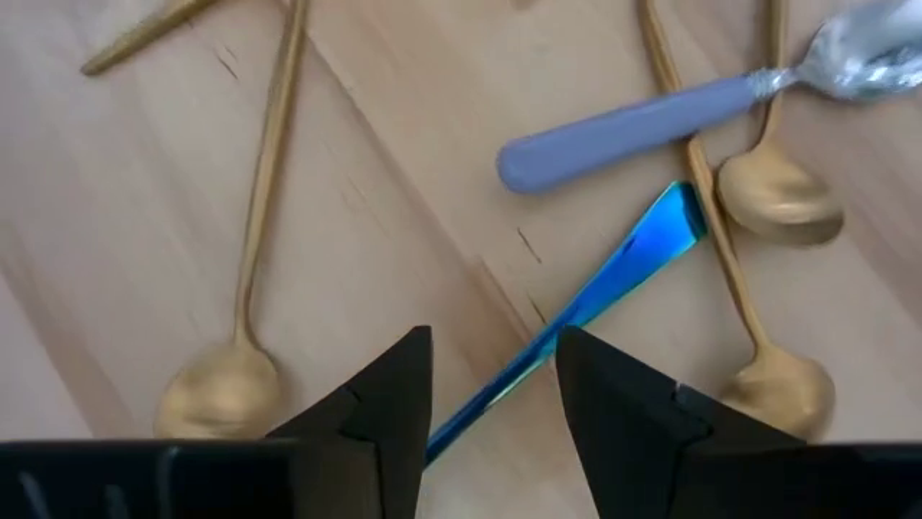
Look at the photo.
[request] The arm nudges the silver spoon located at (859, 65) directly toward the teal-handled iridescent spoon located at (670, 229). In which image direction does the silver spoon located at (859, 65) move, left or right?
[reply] Left
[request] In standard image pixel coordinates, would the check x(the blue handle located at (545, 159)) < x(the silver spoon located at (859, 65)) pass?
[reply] Yes
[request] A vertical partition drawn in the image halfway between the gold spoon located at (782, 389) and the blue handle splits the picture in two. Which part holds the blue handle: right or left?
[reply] Left
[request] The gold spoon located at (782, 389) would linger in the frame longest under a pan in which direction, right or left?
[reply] Right
